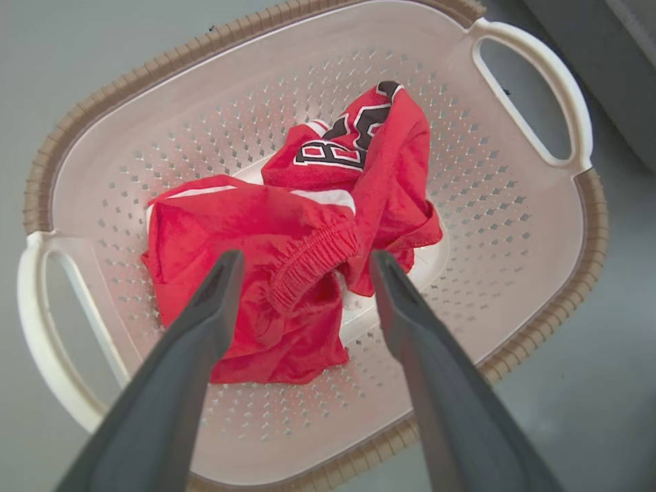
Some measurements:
The spot at pixel (511,357) appears at a camera distance of 165 millimeters.
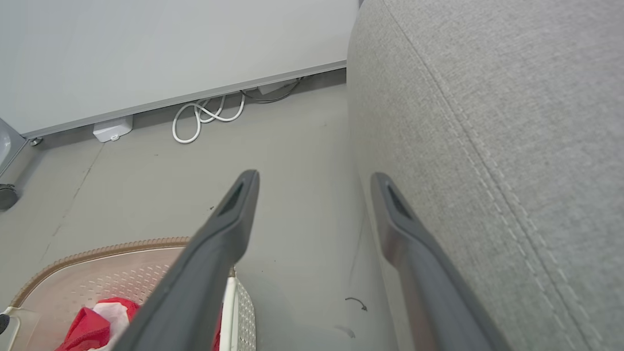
The spot at pixel (97,70) appears at a camera distance of 611 millimeters.
